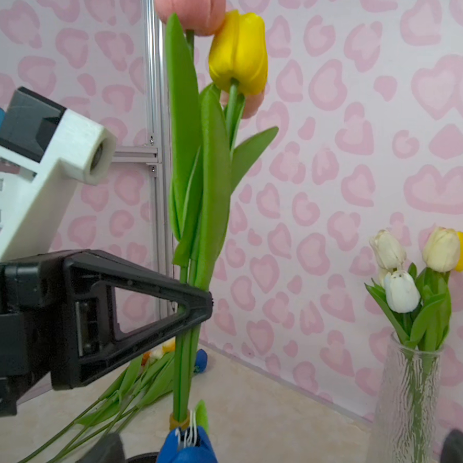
With pixel rows counted downward from the top edge, which has the larger row number, the leaf located at x=184, y=159 or the vase located at x=400, y=442?
(A) the leaf
(B) the vase
(B) the vase
Is this statement true or false: the vase located at x=400, y=442 is larger than the yellow tulip located at x=239, y=60 in real life?
(A) true
(B) false
(A) true
If the camera's view of one object were obstructed by the other after lining them up, which would be getting obstructed, the yellow tulip located at x=239, y=60 or the vase located at x=400, y=442?
(A) the vase
(B) the yellow tulip
(A) the vase
With y growing downward, would a filter keeping objects whose y is smaller than the y of the vase located at x=400, y=442 keep the leaf located at x=184, y=159?
(A) no
(B) yes
(B) yes
After exchanging the positions of the yellow tulip located at x=239, y=60 and the vase located at x=400, y=442, would the camera see the vase located at x=400, y=442 as the nearer of the two?
(A) yes
(B) no
(A) yes
After a 90-degree counterclockwise rotation of the image, is the vase located at x=400, y=442 positioned below or above the yellow tulip located at x=239, y=60?
(A) below
(B) above
(B) above
